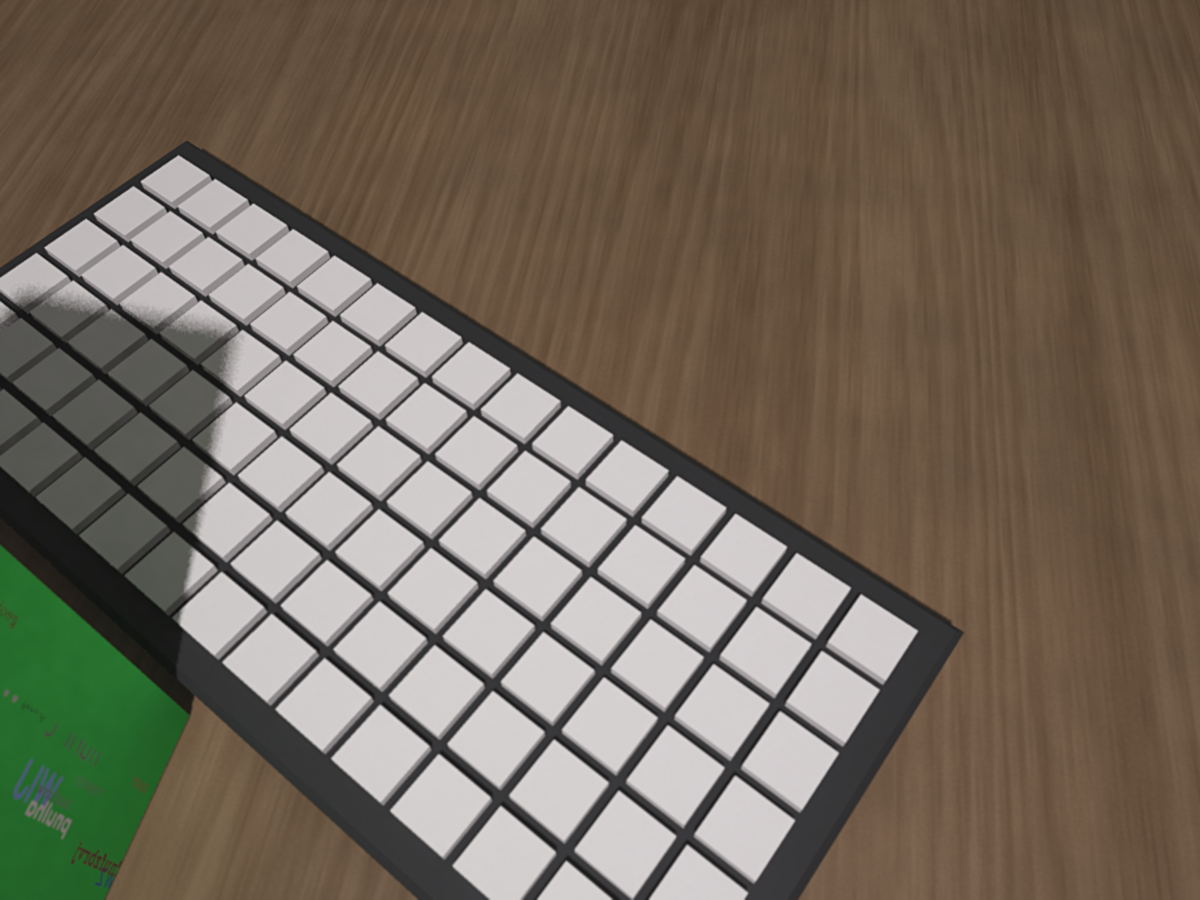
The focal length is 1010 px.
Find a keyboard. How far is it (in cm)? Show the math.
Position in the image: (435, 563)
Opposite edges: (279, 772), (538, 363)
Span in pixels = √((538 - 279)² + (772 - 363)²) = 484 px
Real span ≈ 13.1 cm
Distance = focal length · real span / span in pixels = 1010 · 13.1 / 484 = 27.3 cm
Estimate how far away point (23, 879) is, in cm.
20.0
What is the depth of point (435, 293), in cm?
33.1
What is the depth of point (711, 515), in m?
0.27
